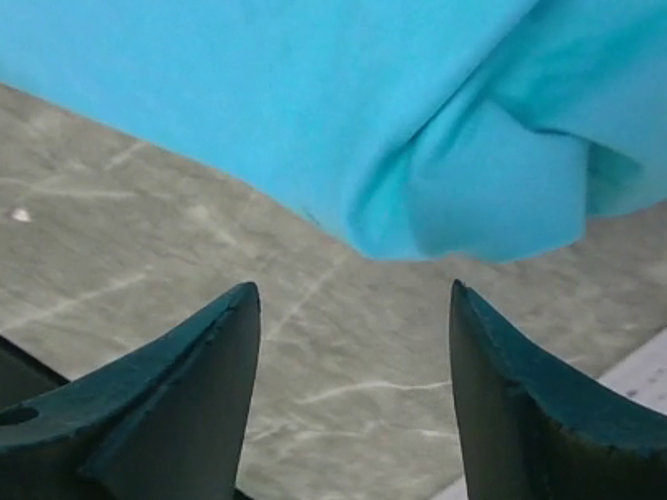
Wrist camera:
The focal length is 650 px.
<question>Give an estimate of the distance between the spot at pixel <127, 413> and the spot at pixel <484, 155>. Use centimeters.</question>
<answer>14.3 cm</answer>
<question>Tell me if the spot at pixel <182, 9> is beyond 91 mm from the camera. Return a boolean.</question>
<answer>true</answer>
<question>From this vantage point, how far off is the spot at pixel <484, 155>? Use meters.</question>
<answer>0.194 m</answer>
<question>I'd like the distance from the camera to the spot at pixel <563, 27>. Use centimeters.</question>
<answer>19.6 cm</answer>
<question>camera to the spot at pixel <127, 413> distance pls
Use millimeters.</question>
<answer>79 mm</answer>
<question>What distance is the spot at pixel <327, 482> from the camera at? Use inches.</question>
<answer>13.6 in</answer>
